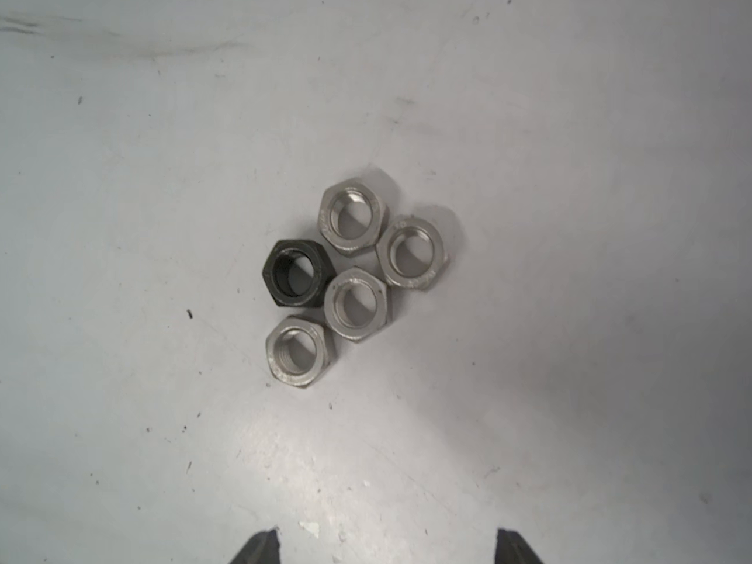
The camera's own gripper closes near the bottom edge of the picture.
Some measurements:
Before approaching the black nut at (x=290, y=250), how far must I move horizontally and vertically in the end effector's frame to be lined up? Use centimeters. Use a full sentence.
The sideways and vertical offset from the gripper's axis to the black nut at (x=290, y=250) is 4 centimeters left and 5 centimeters up.

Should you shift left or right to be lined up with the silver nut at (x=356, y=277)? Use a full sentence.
With the gripper as reference, the silver nut at (x=356, y=277) sits to the left.

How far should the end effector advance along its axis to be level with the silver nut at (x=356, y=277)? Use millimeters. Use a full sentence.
The remaining forward travel before the fingers are even with the silver nut at (x=356, y=277) is 72 millimeters.

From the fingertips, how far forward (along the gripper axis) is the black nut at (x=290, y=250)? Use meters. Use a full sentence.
Counting only the direction the gripper points, the black nut at (x=290, y=250) is ahead of the jaw tips by 0.08 meters.

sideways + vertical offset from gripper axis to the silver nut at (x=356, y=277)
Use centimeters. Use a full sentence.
The in-plane displacement from the gripper axis to the silver nut at (x=356, y=277) amounts to 1 centimeter left and 4 centimeters up.

